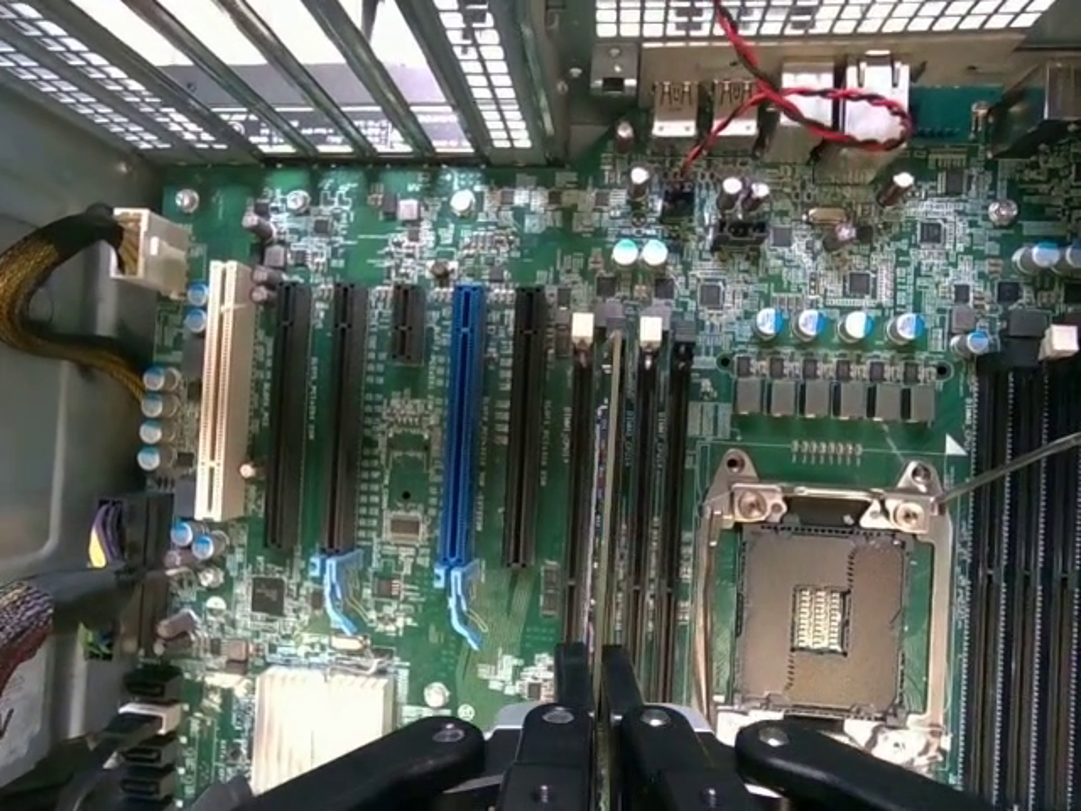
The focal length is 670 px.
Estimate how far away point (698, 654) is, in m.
0.212
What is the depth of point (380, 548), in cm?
22.6
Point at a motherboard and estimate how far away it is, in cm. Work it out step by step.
Pixel: (478, 418)
Edge pixels: (144, 447), (1046, 440)
Size in the image = √((1046 - 144)² + (447 - 440)²) = 902 px
True size ≈ 29.3 cm
Distance = focal length × true size / size in the image = 670 × 29.3 / 902 = 21.8 cm
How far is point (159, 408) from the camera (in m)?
0.226
